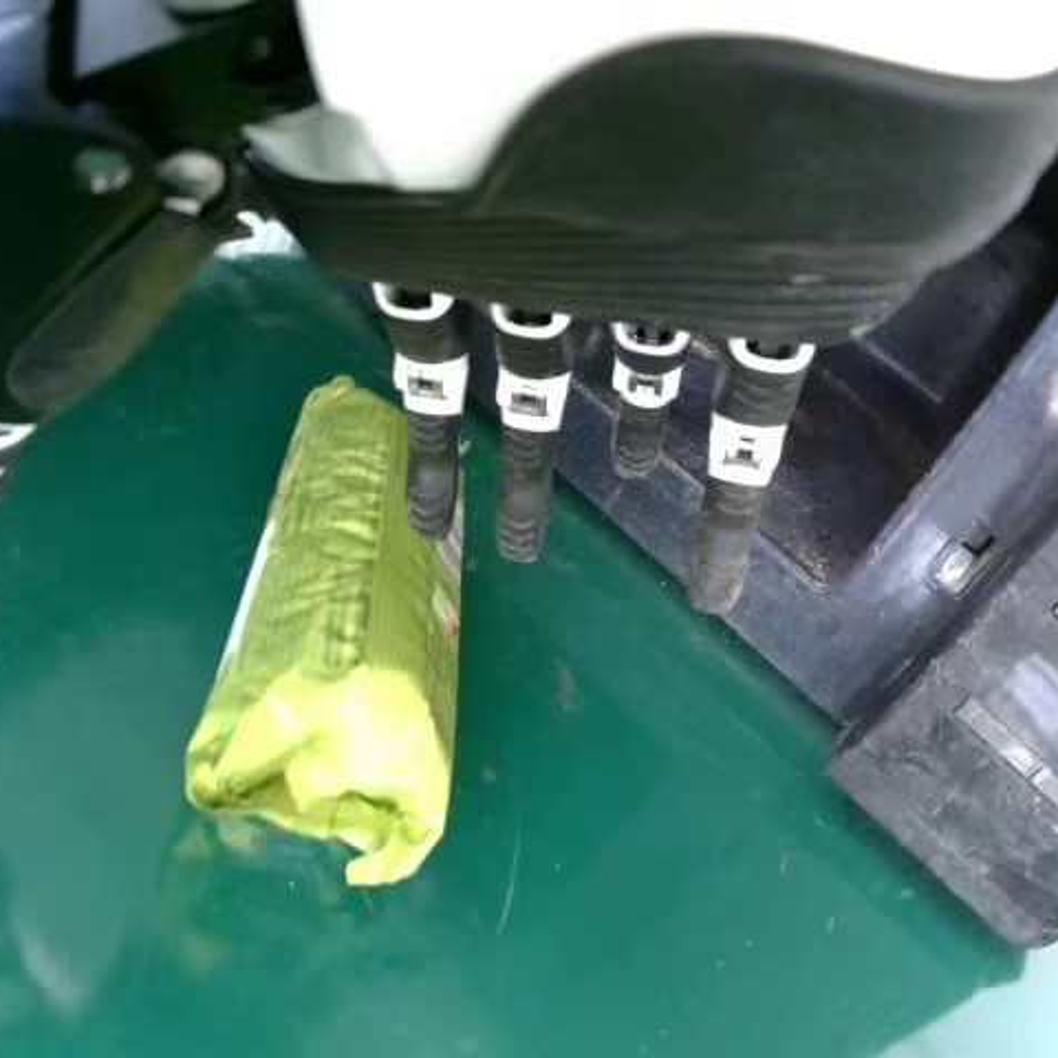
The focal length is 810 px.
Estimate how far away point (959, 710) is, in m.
0.215
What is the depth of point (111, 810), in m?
0.139
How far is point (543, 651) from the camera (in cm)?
24.7
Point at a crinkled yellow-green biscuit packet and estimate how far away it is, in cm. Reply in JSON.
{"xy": [325, 728], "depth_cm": 14.1}
